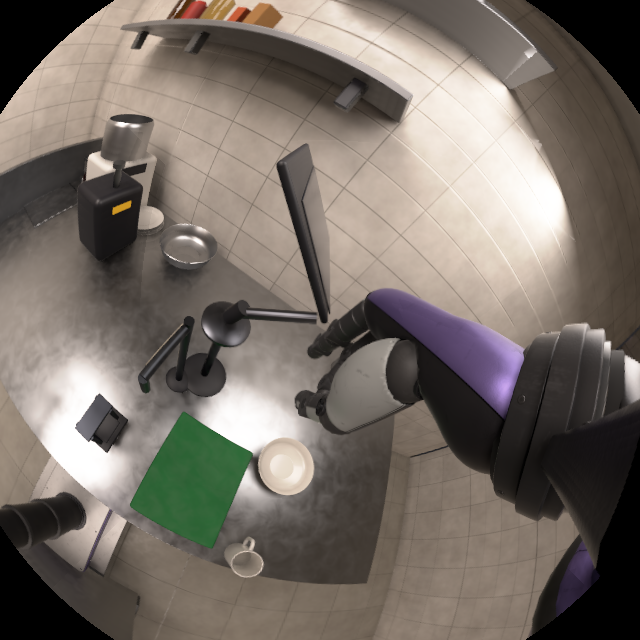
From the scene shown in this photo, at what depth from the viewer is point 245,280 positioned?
106.4cm

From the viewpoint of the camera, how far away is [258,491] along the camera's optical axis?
563mm

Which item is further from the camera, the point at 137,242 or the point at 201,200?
the point at 201,200

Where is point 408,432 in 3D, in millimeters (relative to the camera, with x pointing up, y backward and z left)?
(-1019, -1798, -801)

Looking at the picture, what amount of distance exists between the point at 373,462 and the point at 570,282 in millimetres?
1371

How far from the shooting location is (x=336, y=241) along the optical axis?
95.5cm

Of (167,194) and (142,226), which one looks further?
(167,194)

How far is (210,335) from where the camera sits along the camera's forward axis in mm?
447

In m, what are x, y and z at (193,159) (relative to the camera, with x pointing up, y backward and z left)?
(0.798, -0.820, 0.629)

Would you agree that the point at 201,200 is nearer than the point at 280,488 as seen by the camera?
No

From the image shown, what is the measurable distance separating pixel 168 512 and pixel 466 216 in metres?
1.42

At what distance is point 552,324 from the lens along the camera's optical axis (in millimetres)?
833

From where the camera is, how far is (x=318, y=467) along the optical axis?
2.388 ft

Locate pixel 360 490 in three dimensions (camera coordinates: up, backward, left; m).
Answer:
(-0.697, -0.747, -0.166)

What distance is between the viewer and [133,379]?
1.744 feet

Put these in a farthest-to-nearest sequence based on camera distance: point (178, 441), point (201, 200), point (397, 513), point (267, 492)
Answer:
point (397, 513)
point (201, 200)
point (267, 492)
point (178, 441)

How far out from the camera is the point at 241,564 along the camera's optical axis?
364 mm

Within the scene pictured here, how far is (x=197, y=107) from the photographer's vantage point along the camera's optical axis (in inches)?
25.08

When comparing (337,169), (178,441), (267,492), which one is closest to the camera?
(178,441)

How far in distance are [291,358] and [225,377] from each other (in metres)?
0.31

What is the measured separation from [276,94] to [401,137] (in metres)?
0.53

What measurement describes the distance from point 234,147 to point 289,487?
135.4 cm

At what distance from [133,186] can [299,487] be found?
123.3cm
